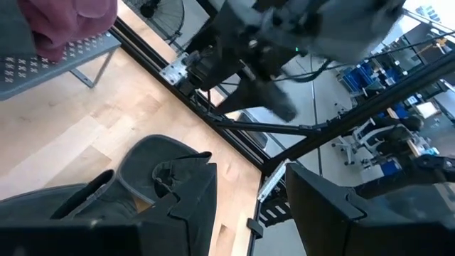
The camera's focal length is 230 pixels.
Compared with the jaws, the fabric @ (x=65, y=20) is off to the left.
The gripper's remaining advance to be level with the grey cloth @ (x=16, y=36) is 161 millimetres.
The z-distance from the camera to the fabric @ (x=65, y=20) is 275 millimetres.
In the photo, the grey cloth @ (x=16, y=36) is found to the left of the gripper.
For the jaws to point directly at the grey cloth @ (x=16, y=36), the camera frame direction is up.
